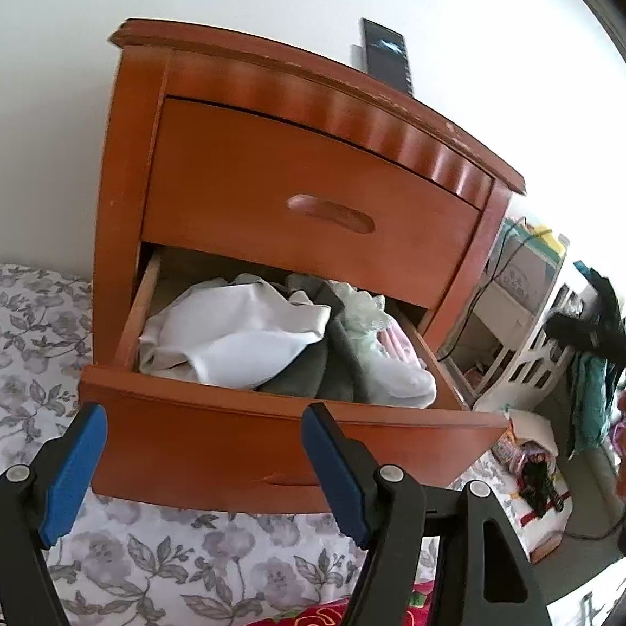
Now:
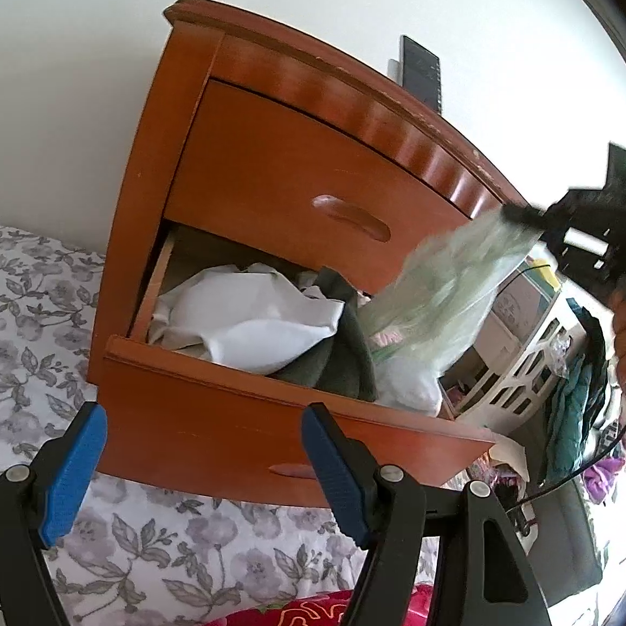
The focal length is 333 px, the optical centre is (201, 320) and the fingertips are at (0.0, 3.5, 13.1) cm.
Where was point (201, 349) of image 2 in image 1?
[186, 367]
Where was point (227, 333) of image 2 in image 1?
[209, 348]
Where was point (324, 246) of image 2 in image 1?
[307, 247]
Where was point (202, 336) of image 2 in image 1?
[186, 354]
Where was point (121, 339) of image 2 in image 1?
[97, 369]
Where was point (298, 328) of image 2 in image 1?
[282, 336]
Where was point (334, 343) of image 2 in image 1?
[327, 348]
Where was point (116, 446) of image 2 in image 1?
[111, 469]
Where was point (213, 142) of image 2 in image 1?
[178, 160]
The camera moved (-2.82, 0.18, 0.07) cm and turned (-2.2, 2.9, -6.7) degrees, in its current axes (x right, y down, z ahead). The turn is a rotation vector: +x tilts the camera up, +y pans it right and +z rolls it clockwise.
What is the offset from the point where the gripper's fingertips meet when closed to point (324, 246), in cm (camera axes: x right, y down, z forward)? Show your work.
Match in image 1: (307, 247)
Lens distortion: too large to triangulate
Estimated depth ~ 33.1 cm
Right of the camera ~ 13.1 cm
Down from the camera ~ -7.9 cm
From the fingertips = (right, down, depth) - fingertips = (13.1, -7.9, 33.1) - (0.0, 3.5, 13.1) = (13.1, -11.4, 20.0) cm
Between the fingers? no
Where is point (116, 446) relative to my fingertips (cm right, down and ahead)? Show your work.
Match in image 1: (111, 469)
Lens distortion: too large to triangulate
Estimated depth ~ 22.9 cm
Right of the camera ~ -6.4 cm
Down from the camera ~ 9.3 cm
From the fingertips = (right, down, depth) - fingertips = (-6.4, 9.3, 22.9) - (0.0, 3.5, 13.1) = (-6.4, 5.8, 9.8) cm
Between the fingers? no
